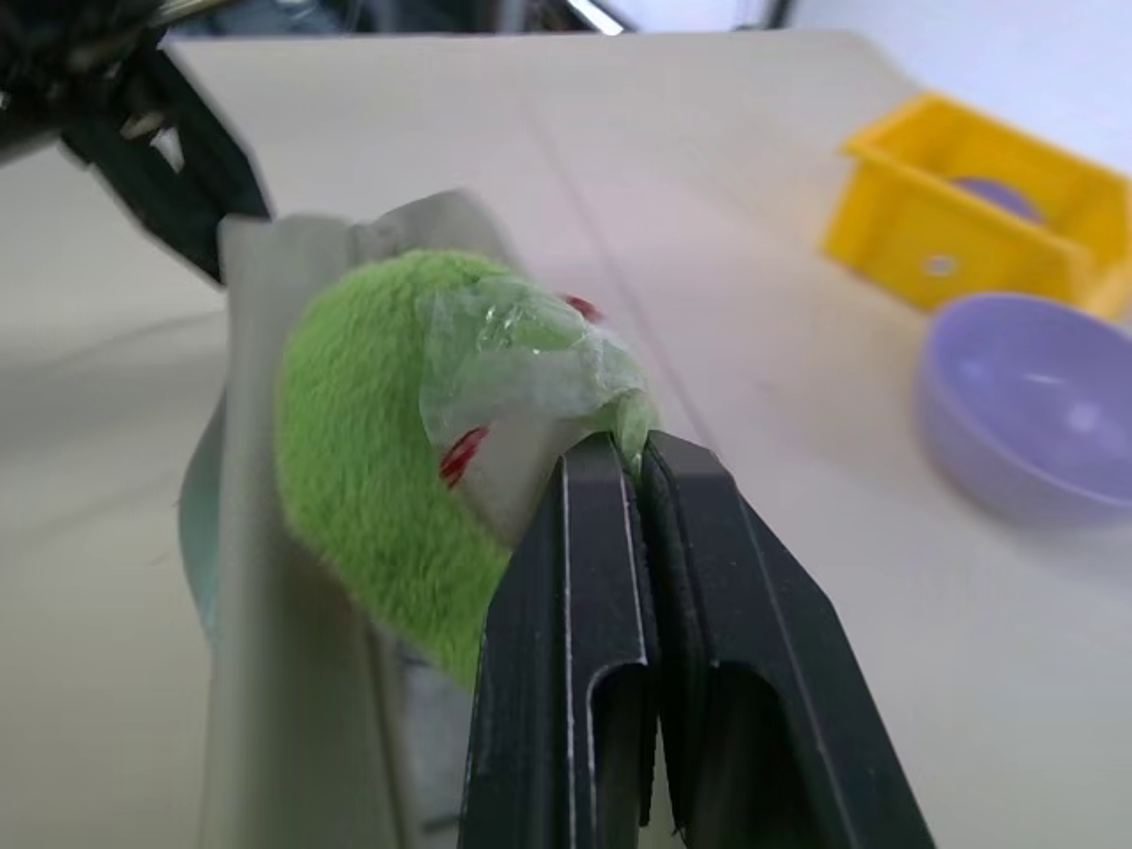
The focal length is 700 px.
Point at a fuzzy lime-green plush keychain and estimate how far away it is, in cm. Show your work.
Location: (430, 344)
Opposite edges: (334, 572), (539, 290)
Span in pixels = sqrt((539 - 334)^2 + (572 - 290)^2) = 349 px
Physical span: about 5.3 cm
Depth = focal length * physical span / span in pixels = 700 * 5.3 / 349 = 10.6 cm
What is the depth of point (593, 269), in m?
0.433
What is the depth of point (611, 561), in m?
0.066
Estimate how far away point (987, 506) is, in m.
0.329
